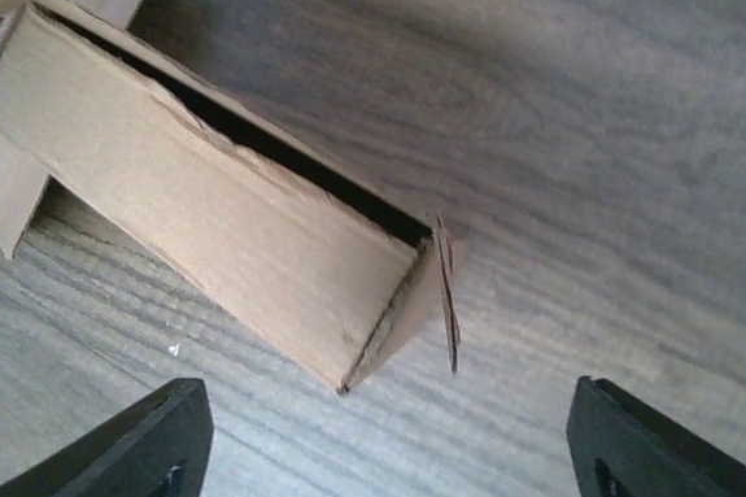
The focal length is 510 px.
> Is the arm lined up on the cardboard at [322, 265], give or take 4 cm? (Y/N)
Y
